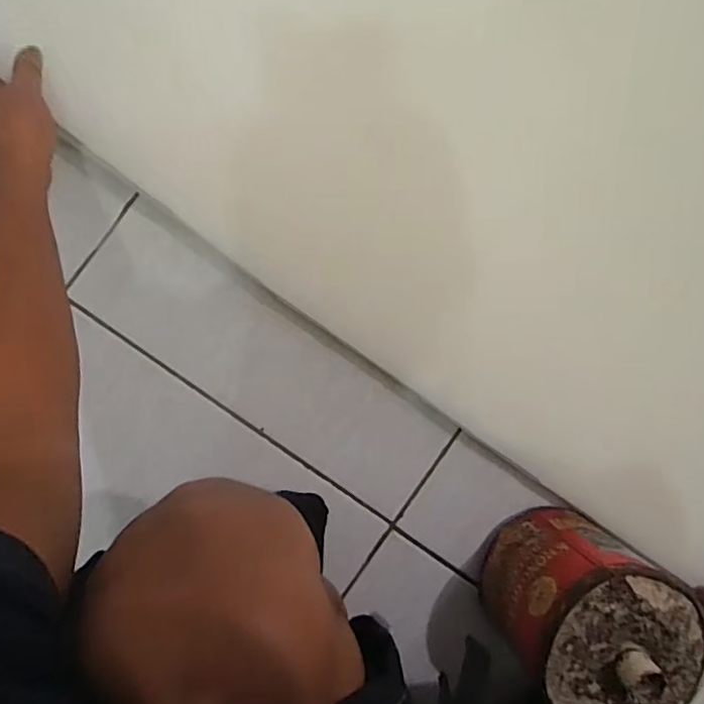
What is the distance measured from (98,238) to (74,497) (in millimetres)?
334

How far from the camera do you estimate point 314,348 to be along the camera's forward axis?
0.585 metres

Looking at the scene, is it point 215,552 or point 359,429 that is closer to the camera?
point 215,552

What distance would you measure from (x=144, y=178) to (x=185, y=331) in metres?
0.147

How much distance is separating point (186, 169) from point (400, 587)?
1.516 ft

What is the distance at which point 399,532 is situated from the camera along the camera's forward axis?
60.5cm

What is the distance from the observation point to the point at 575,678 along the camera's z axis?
0.467 m

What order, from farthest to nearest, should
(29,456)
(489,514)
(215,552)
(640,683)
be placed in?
(489,514)
(640,683)
(29,456)
(215,552)

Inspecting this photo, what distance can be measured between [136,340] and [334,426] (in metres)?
0.213

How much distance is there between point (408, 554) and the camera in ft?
1.982

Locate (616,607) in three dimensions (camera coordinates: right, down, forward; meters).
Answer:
(0.214, 0.207, 0.465)

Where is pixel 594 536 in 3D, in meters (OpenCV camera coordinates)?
(0.227, 0.173, 0.539)

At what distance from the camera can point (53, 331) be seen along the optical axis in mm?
374

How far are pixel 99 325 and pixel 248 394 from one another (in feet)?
0.519

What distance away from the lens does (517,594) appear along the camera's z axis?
52.2 centimetres

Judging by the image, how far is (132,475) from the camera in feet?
1.852

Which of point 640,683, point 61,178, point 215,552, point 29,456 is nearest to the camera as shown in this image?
point 215,552

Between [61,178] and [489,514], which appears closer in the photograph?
[61,178]

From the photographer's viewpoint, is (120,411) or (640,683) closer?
(640,683)

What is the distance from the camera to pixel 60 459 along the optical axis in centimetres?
31.5

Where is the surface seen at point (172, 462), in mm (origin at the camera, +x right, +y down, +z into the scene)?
(-175, 108, 568)

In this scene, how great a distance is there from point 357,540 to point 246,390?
192 millimetres

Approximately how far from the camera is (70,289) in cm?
56.0
